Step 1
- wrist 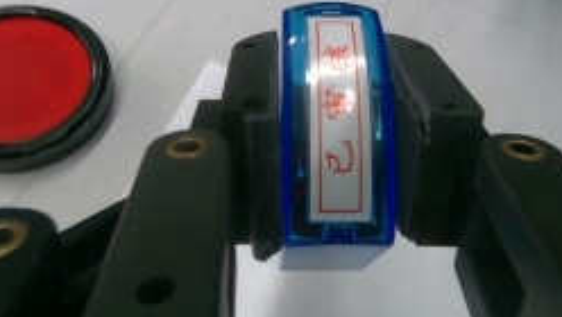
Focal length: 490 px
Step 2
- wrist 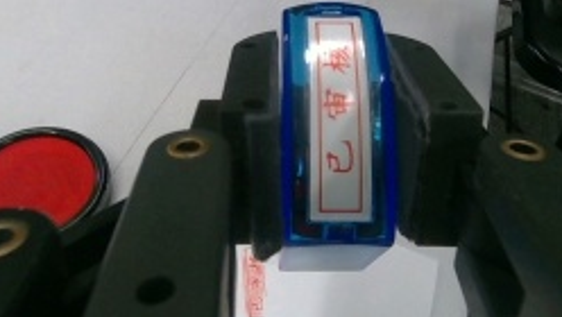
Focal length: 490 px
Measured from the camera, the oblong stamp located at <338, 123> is 8.2 cm away.
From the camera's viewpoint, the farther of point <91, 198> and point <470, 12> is point <470, 12>.
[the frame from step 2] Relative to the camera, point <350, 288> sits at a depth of 25.3 cm.
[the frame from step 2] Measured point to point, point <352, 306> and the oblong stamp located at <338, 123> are 18.5 cm apart.
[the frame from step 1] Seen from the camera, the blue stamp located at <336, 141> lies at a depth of 8.3 cm.
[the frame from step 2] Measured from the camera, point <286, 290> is 24.7 cm away.
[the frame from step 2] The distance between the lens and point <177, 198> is 6.7 cm.
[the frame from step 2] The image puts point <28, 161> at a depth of 25.1 cm.
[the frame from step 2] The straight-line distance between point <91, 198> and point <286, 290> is 10.6 cm.
